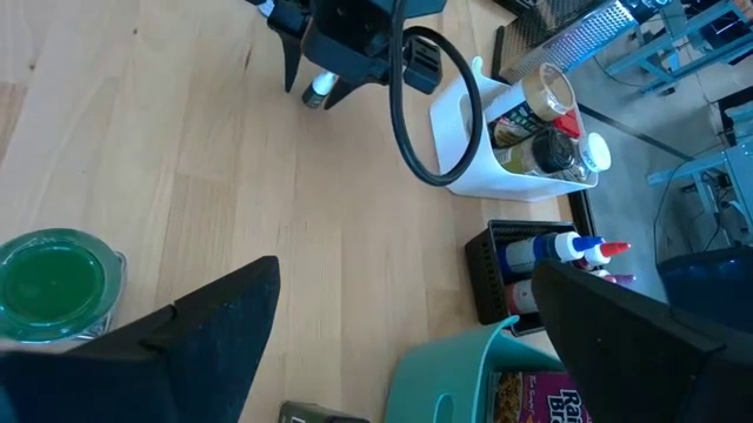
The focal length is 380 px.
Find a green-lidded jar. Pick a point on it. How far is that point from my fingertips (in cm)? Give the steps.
Where the fingertips would meet: pixel (411, 274), depth: about 10.9 cm
Green-lidded jar: pixel (53, 282), depth: about 14.8 cm
Forward = object depth - fingertip depth = 14.8 - 10.9 = 3.9 cm
Right of the fingertips: about -13.6 cm
Down from the fingertips: about 1.0 cm
Total distance = sqrt(forward^2 + right^2 + down^2) = sqrt(3.9^2 + (-13.6)^2 + 1.0^2) = 14.2 cm
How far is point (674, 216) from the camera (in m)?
2.810
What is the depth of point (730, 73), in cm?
389.7
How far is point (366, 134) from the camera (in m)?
0.400
